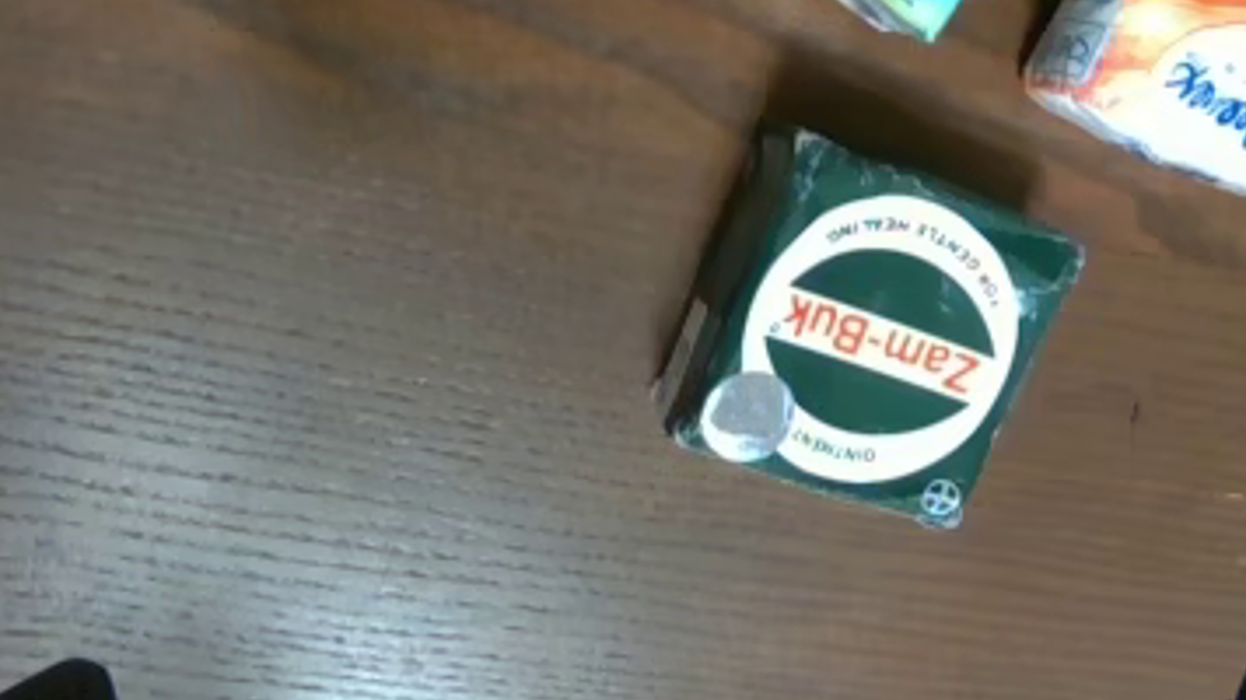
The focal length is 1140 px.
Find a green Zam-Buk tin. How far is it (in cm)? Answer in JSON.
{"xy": [883, 288], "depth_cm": 20.6}
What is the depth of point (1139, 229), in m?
0.25
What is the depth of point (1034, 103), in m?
0.23
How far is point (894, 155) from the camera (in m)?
0.23
